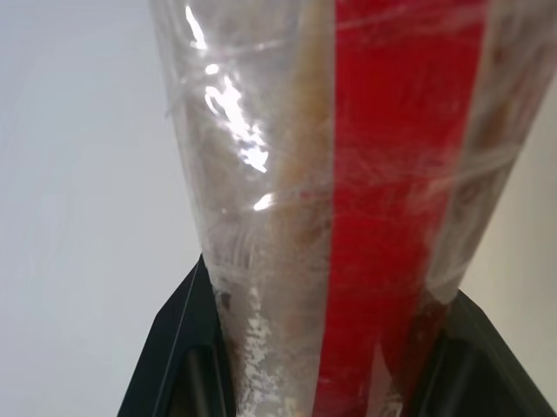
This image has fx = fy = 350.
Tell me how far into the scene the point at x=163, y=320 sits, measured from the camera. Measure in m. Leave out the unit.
0.065
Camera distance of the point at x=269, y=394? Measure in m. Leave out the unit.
0.066
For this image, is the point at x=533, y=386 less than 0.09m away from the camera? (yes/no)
Yes
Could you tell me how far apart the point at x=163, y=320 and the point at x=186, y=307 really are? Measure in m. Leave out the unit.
0.005
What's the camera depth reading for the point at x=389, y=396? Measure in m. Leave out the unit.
0.066
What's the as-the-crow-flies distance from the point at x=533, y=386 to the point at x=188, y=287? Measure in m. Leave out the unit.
0.068
